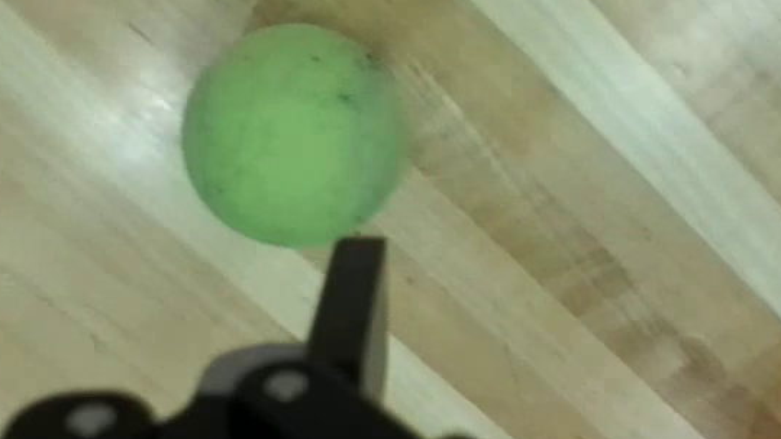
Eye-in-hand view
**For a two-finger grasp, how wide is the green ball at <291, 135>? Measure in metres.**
Around 0.061 metres

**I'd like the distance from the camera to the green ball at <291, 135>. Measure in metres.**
Around 0.282 metres

